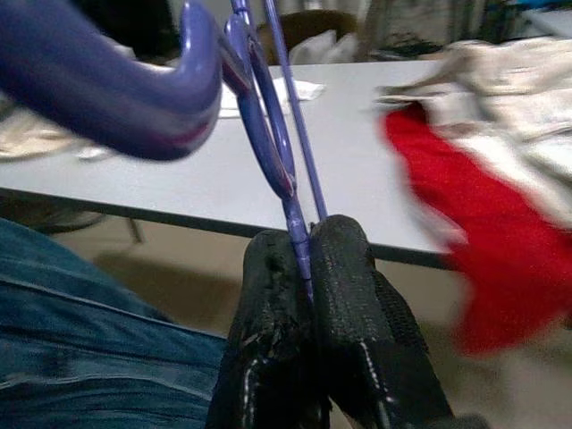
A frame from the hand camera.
For the point at (520, 251) and the point at (249, 93), which is farther from the camera?
=> The point at (520, 251).
For the point at (344, 265) and the point at (520, 178), which is farther from the camera?
=> The point at (520, 178).
For the point at (266, 158) and the point at (372, 140), which is farther from the camera?
=> The point at (372, 140).
Camera distance of the point at (467, 172) (metres)? Roughly is fine.
=> 0.36 m.
How far is the point at (520, 178) to the point at (372, 140) (metres)? Roughly is fine.
=> 0.19 m.
What's the as-the-crow-flies distance from the point at (249, 93) to the point at (344, 265) (metres)? Roughly is fine.
=> 0.04 m.
how far apart the point at (467, 172) and the point at (520, 251)
Use metres. Roughly is fine.
=> 0.12 m.
